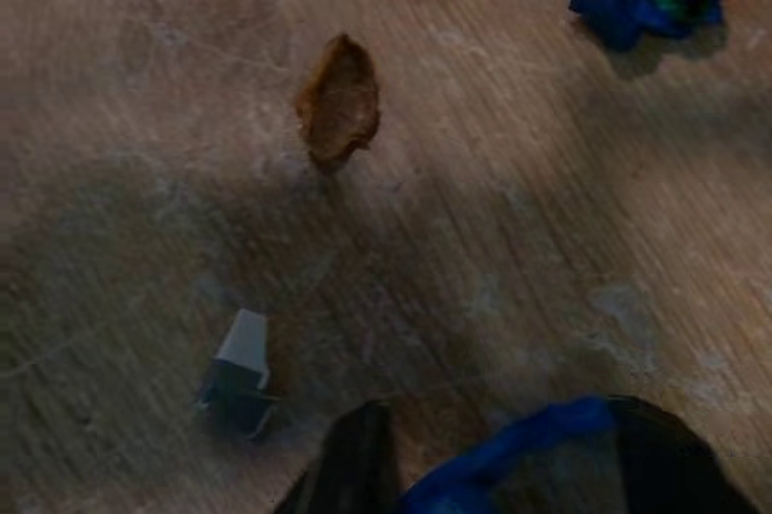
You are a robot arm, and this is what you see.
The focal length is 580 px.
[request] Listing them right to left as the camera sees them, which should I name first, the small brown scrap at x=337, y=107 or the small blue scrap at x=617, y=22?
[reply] The small blue scrap.
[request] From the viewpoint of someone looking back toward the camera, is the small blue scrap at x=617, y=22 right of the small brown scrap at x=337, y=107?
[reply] No.
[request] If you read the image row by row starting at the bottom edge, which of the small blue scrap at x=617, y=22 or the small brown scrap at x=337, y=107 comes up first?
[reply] The small brown scrap.
